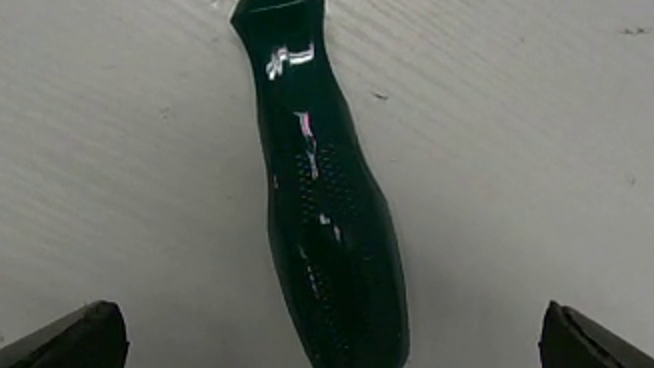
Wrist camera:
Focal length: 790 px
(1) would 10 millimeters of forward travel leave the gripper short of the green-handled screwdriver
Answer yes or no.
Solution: Yes.
